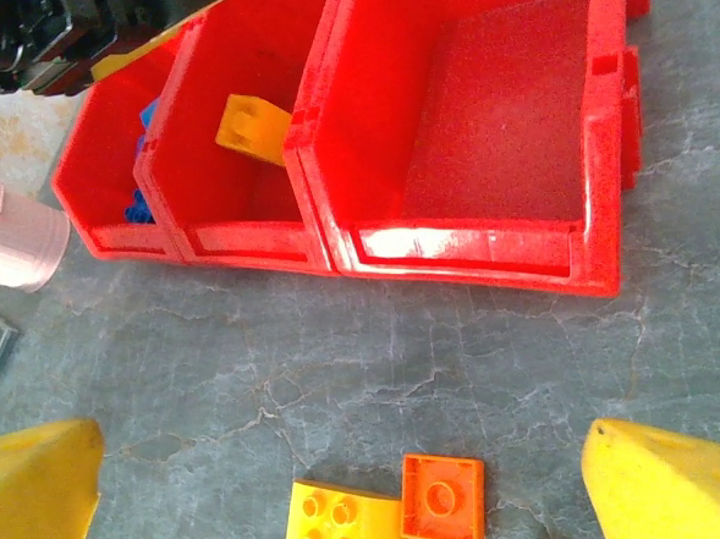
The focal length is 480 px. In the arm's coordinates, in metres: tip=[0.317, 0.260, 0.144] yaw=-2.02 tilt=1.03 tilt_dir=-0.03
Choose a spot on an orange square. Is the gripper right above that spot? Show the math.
Orange square: at (443, 501)
Going straight down, the gripper lands at: (525, 463)
Offset right in the image ≈ -0.032 m
Offset up in the image ≈ -0.013 m
Image right, in the arm's axes = (cos(yaw), sin(yaw)) = (cos(-2.02), sin(-2.02)) = (-0.434, -0.901)
Image up, in the arm's axes = (-sin(yaw), cos(yaw)) = (0.901, -0.434)
Move = offset right * image right + offset up * image up = -0.032 * (-0.434, -0.901) + (-0.013) * (0.901, -0.434) = (0.002, 0.034) m
Target = tip + move = (0.317, 0.260) + (0.002, 0.034) = (0.319, 0.294) m
Distance to move = sqrt(0.002^2 + 0.034^2) = 0.034 m
Lined up (within 0.02 m)? 0.034 >= 0.02, so no
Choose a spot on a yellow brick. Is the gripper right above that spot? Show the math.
Yellow brick: at (340, 526)
Going straight down, the gripper lands at: (525, 463)
Offset right in the image ≈ -0.072 m
Offset up in the image ≈ -0.023 m
Image right, in the arm's axes = (cos(yaw), sin(yaw)) = (cos(-2.02), sin(-2.02)) = (-0.434, -0.901)
Image up, in the arm's axes = (-sin(yaw), cos(yaw)) = (0.901, -0.434)
Move = offset right * image right + offset up * image up = -0.072 * (-0.434, -0.901) + (-0.023) * (0.901, -0.434) = (0.011, 0.075) m
Target = tip + move = (0.317, 0.260) + (0.011, 0.075) = (0.328, 0.335) m
Distance to move = sqrt(0.011^2 + 0.075^2) = 0.076 m
Lined up (within 0.02 m)? 0.076 >= 0.02, so no
